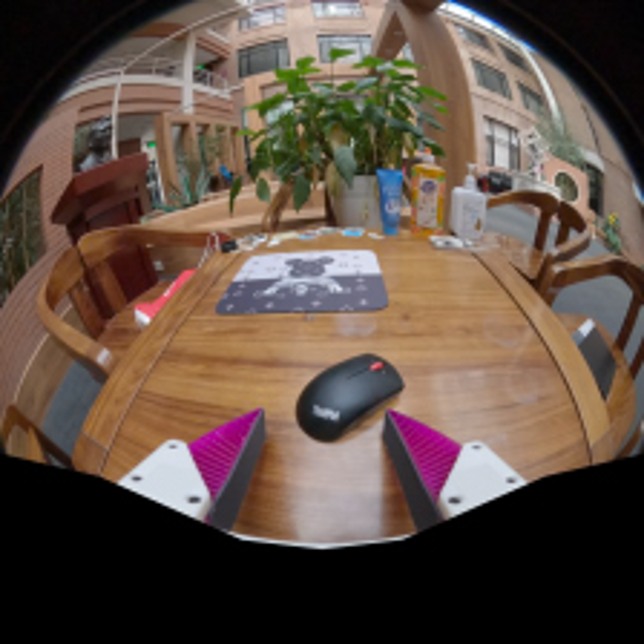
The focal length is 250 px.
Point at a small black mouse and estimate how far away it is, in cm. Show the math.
Position in the image: (337, 398)
Endpoints: (327, 371), (361, 415)
Span in pixels = √((361 − 327)² + (415 − 371)²) = 56 px
Real span ≈ 4.6 cm
Distance from the camera = focal length × real span ÷ span in pixels = 250 × 4.6 ÷ 56 = 20.5 cm
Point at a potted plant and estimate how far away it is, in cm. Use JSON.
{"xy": [334, 133], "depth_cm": 74.9}
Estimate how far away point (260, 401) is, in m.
0.227
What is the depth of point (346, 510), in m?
0.140
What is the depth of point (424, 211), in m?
0.513
